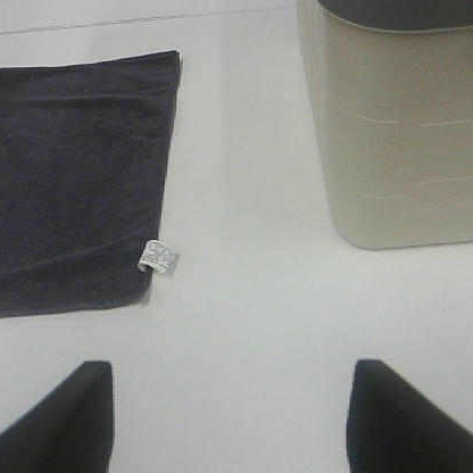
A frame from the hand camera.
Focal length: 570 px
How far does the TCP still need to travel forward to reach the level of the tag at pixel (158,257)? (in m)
0.343m
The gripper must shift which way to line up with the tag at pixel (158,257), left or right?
left
